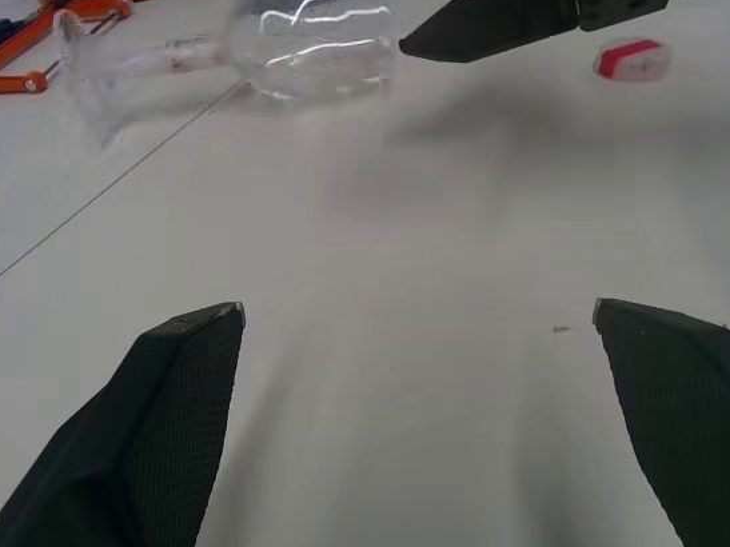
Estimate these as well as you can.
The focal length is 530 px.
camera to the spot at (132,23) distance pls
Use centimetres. about 50.1 centimetres
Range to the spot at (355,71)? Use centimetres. about 33.6 centimetres
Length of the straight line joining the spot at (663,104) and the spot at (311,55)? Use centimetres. about 20.0 centimetres
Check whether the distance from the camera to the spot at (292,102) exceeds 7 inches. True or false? true
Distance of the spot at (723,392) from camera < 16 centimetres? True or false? true
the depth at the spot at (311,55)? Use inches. about 12.6 inches
